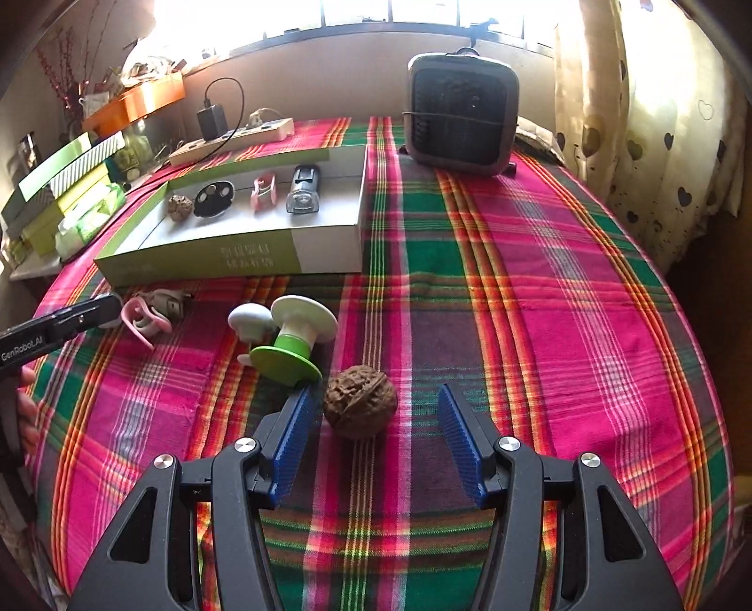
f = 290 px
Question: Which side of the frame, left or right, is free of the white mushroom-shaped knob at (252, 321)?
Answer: right

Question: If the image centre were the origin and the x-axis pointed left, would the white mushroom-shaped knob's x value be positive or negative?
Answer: positive

